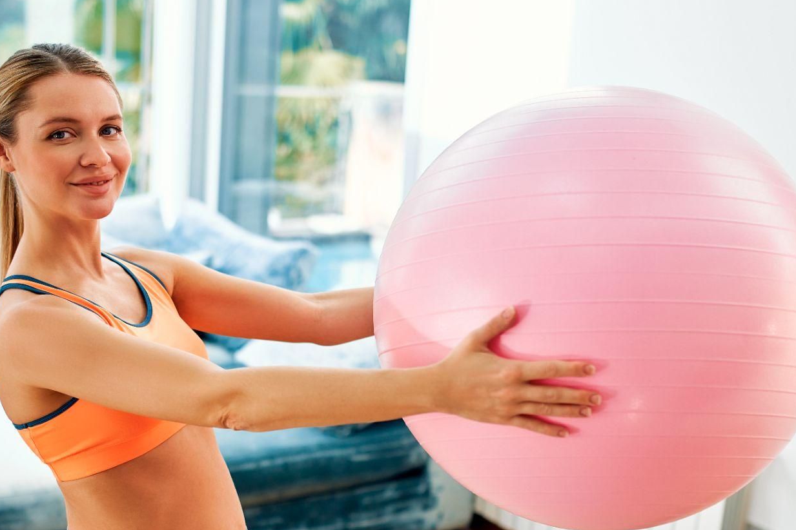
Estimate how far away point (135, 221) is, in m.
4.414
